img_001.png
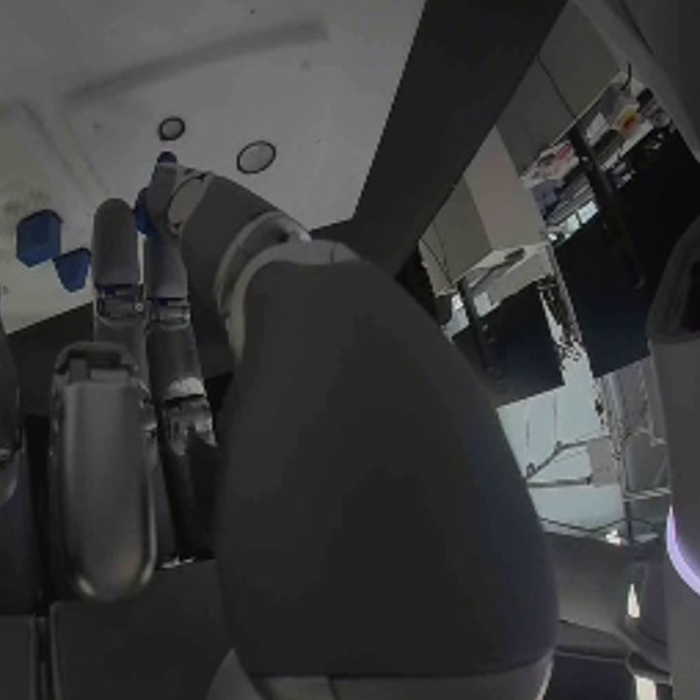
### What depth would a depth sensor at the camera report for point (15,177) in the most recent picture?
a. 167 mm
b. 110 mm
b.

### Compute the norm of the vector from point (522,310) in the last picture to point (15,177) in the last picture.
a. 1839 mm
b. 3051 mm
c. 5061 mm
a.

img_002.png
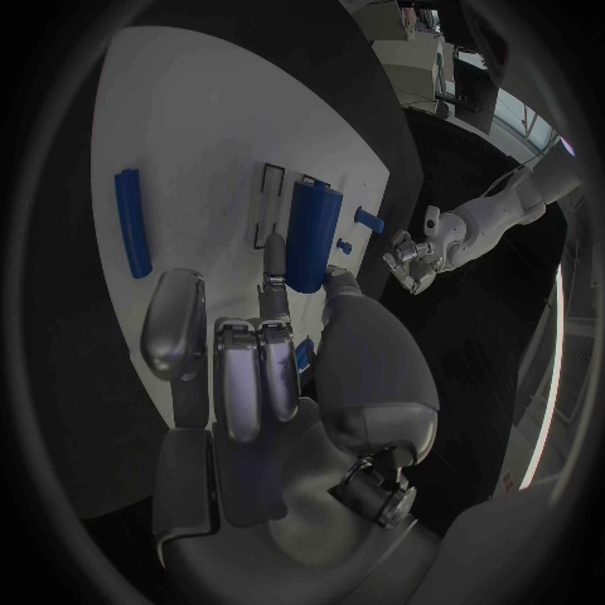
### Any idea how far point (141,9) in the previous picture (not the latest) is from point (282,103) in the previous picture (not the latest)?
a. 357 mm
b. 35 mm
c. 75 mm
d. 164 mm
c.

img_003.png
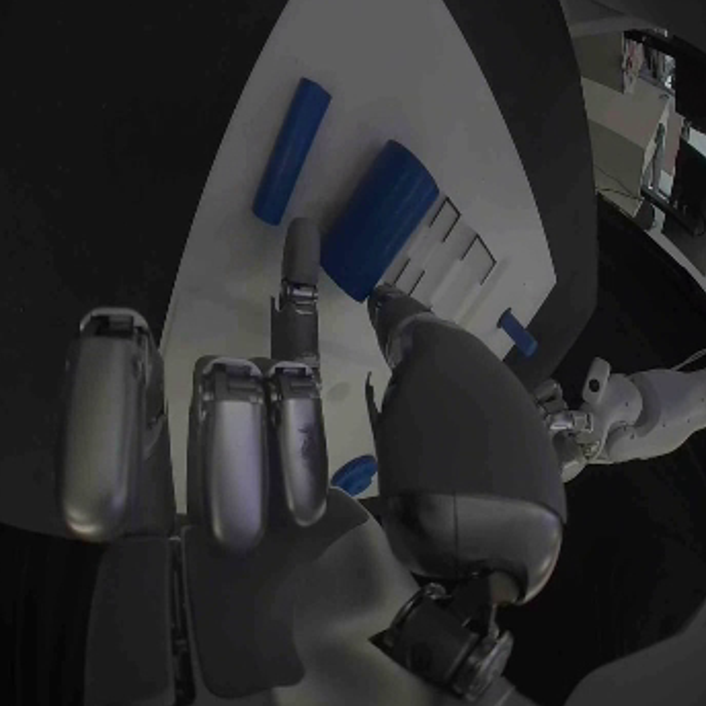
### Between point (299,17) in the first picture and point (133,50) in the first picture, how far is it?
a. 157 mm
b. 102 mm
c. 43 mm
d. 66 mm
d.

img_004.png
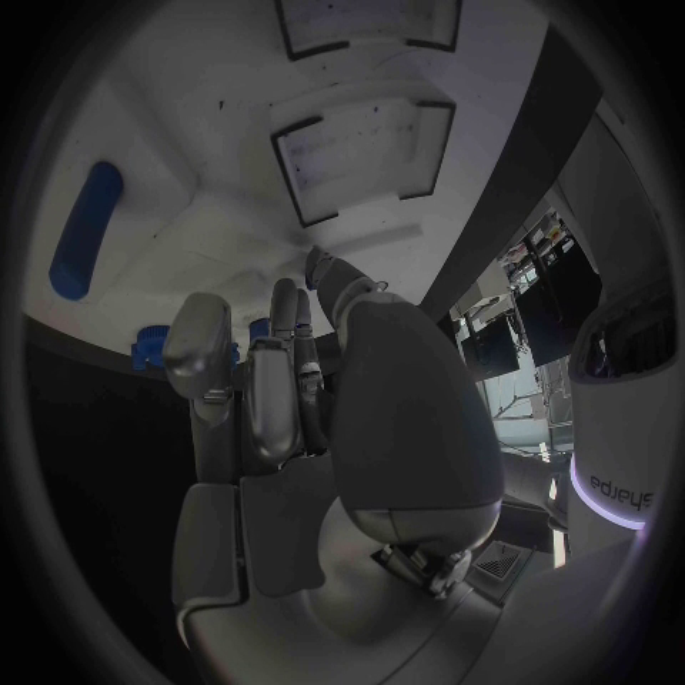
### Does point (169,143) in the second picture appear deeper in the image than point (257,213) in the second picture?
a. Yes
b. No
b.

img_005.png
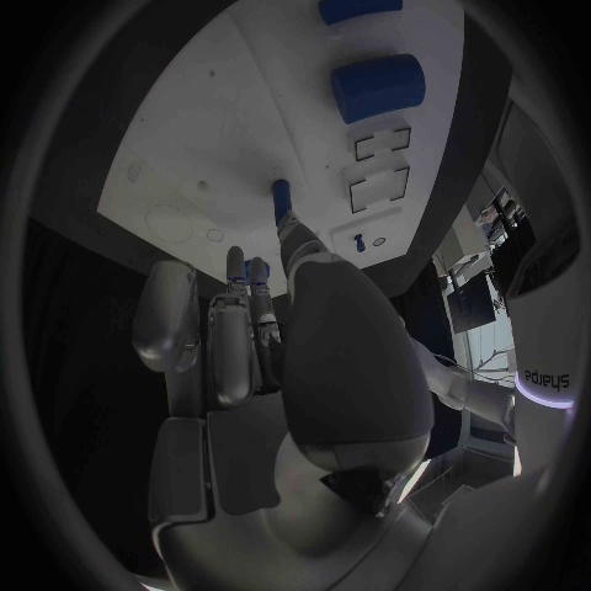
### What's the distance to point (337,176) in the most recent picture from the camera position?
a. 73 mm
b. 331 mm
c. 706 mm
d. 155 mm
d.

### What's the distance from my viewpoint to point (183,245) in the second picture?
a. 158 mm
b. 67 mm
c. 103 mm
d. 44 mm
c.

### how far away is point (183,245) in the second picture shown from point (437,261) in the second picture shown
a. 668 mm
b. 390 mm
b.

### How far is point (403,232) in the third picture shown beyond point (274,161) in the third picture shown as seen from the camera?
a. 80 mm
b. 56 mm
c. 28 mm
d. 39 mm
c.

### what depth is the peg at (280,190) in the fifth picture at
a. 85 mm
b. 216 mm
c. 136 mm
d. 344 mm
c.

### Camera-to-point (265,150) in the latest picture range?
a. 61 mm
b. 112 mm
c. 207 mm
b.

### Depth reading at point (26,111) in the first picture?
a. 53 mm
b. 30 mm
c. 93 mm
c.

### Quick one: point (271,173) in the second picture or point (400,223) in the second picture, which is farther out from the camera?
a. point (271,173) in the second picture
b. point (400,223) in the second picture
b.

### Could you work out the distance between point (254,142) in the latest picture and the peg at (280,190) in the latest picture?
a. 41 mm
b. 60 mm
a.

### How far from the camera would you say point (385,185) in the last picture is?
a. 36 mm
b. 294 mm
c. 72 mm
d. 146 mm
d.

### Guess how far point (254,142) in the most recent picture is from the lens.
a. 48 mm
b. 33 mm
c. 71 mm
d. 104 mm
d.

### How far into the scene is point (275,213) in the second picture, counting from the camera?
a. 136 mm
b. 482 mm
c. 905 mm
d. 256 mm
a.

